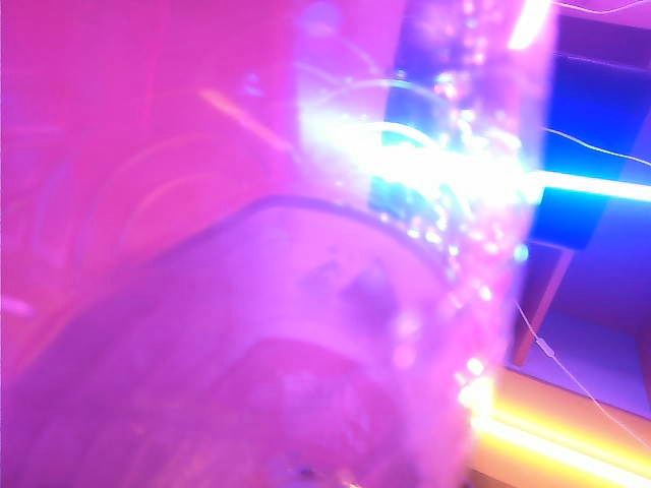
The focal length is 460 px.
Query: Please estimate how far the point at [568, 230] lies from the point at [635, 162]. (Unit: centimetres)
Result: Roughly 20.6 centimetres.
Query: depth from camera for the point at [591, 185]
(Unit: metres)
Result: Roughly 1.001 metres from the viewpoint.
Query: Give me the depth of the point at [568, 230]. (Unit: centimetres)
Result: 105.3 centimetres, roughly.
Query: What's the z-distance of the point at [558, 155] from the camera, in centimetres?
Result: The point at [558, 155] sits about 102.0 centimetres away.
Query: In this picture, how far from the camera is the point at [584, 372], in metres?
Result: 1.371 metres.
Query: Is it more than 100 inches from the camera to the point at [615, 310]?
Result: No.
